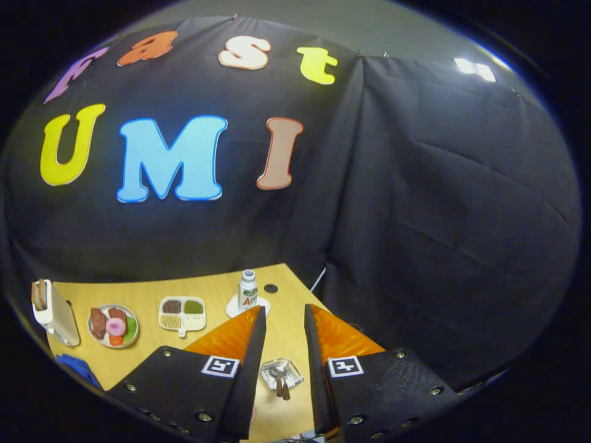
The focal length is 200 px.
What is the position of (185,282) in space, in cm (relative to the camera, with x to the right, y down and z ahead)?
(-41.9, 26.8, 64.1)

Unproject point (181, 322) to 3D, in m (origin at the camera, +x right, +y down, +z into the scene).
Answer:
(-0.342, 0.349, 0.445)

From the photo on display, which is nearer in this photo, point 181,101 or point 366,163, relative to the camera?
point 181,101

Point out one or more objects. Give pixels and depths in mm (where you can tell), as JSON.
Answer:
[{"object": "wooden table", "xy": [211, 289], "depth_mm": 655}, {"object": "bottle", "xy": [247, 289], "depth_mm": 529}, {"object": "wire cutlery holder", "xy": [281, 373]}]

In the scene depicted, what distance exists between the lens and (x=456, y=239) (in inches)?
21.44

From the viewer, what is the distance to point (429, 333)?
0.58m

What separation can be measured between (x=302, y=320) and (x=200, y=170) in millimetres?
674

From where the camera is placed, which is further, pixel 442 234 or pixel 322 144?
pixel 322 144

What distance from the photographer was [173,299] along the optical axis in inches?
20.25

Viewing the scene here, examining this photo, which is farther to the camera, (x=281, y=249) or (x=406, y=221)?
(x=281, y=249)

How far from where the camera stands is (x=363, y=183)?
833mm

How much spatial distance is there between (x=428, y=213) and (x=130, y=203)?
1030 millimetres

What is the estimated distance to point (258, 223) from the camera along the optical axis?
2.579 ft

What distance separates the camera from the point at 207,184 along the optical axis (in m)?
0.59

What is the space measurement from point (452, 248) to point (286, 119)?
833mm

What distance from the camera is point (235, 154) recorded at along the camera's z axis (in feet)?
1.98

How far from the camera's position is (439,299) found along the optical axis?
58.0 cm

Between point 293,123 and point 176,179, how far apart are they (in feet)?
1.57
